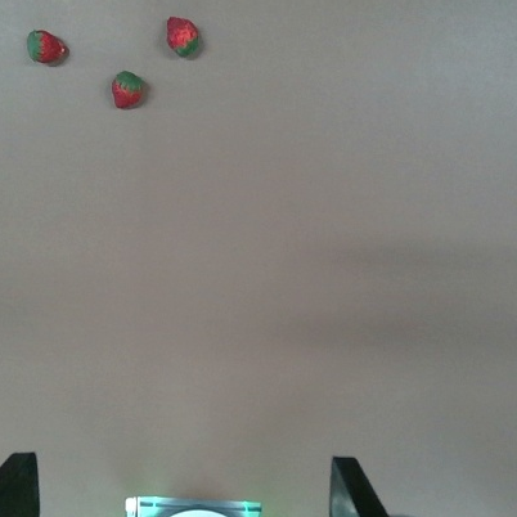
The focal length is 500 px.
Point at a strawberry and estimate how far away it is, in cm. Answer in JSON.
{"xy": [129, 86], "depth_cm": 51.5}
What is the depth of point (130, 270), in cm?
60.3
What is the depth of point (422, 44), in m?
0.52
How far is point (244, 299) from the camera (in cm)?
61.7
